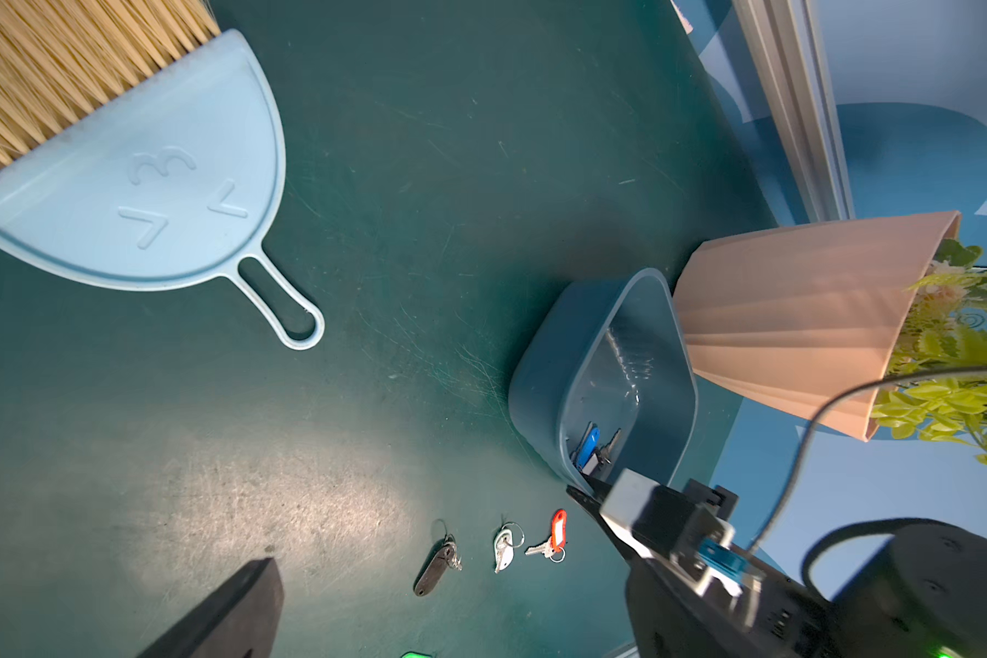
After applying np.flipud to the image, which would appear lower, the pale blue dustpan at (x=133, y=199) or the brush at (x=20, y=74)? the brush
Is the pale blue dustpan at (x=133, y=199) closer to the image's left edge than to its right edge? yes
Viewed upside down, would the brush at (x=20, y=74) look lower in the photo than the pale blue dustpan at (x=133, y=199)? yes
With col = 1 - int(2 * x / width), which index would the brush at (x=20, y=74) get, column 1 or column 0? column 1
